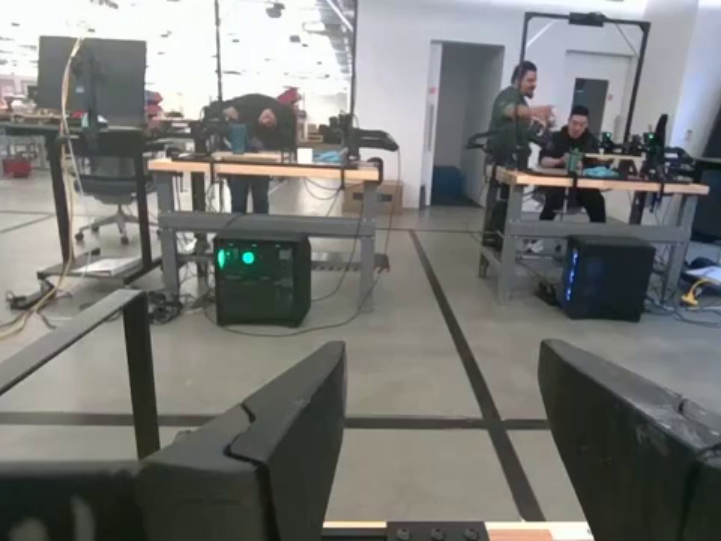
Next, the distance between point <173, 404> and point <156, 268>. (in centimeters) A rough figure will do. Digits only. 160
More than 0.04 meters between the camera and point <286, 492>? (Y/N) Y.
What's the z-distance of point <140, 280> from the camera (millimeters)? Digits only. 3081
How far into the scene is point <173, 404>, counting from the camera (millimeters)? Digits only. 1905
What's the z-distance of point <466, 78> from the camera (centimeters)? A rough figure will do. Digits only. 581
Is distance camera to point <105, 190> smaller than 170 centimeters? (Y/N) N.
